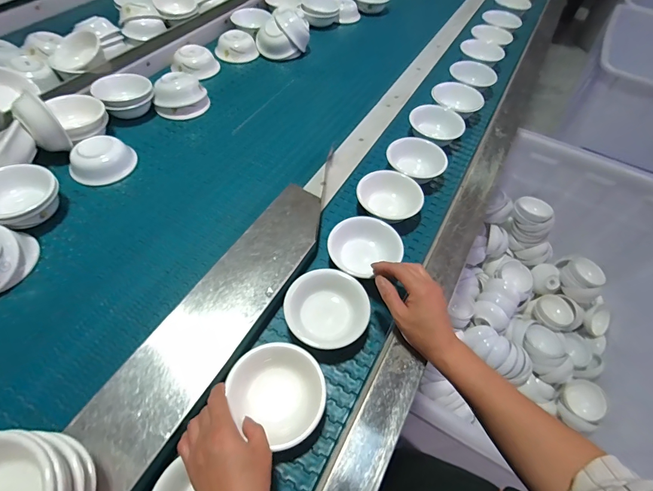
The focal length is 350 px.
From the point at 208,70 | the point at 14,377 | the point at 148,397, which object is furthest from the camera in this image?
the point at 208,70

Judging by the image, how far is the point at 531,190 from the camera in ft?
3.887

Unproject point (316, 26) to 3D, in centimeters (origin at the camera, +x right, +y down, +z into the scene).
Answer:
(-2.9, -63.7, 100.8)

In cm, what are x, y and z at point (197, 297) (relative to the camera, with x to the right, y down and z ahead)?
(-17.0, 6.9, 45.6)

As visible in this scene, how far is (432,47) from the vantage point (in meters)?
0.970

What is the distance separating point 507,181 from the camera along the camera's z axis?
1211 mm

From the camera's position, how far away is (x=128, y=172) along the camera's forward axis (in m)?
0.640

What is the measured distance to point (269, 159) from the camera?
688mm

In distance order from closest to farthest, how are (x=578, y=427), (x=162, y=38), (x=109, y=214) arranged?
(x=109, y=214) < (x=162, y=38) < (x=578, y=427)

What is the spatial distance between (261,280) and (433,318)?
231 millimetres

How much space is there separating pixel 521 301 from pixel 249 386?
100.9cm

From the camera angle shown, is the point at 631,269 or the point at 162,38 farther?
the point at 631,269

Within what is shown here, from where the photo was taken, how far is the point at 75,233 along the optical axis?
55.7 centimetres

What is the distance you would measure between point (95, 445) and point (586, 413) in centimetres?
123.1

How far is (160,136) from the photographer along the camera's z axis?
2.298 ft

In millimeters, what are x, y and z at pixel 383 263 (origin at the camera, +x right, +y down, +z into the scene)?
(75, 23, 460)

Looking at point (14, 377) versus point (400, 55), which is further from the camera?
point (400, 55)

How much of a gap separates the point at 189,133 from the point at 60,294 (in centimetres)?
38.3

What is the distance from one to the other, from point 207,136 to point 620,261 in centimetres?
129.0

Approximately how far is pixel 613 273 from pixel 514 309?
1.215ft

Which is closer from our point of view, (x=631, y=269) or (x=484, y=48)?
(x=484, y=48)

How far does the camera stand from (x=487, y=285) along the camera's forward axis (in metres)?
1.185

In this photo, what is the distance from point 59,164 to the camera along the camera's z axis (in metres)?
0.640
